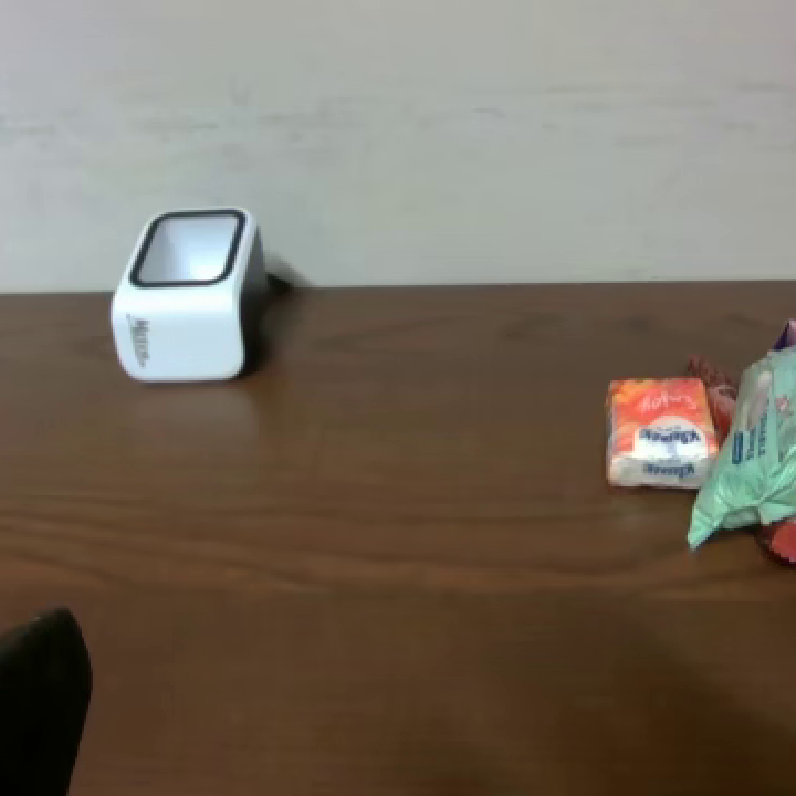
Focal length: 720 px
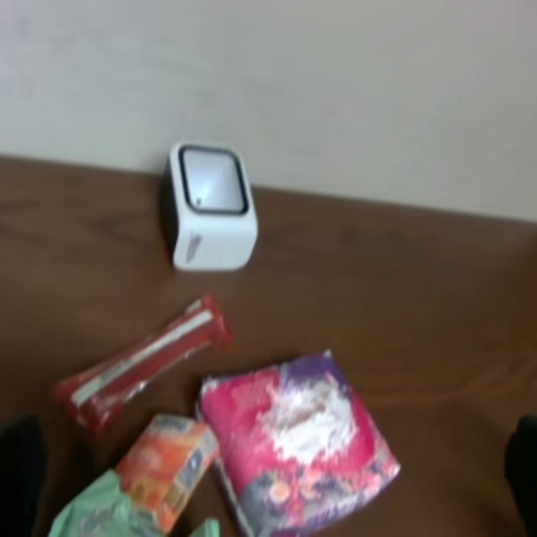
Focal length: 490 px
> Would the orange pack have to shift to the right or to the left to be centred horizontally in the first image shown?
left
